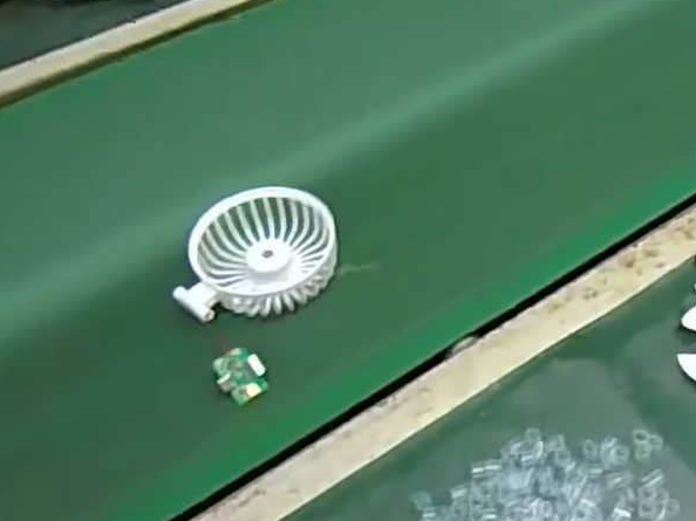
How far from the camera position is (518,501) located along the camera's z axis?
16.64 inches

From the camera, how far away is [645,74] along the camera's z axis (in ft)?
2.539

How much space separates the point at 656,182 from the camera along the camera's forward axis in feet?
2.554

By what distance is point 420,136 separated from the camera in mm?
755

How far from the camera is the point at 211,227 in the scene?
0.566 m

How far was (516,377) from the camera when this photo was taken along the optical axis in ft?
1.576

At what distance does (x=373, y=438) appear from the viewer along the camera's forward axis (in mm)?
469

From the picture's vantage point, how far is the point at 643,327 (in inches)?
19.13

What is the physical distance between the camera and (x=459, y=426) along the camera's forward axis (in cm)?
46.0
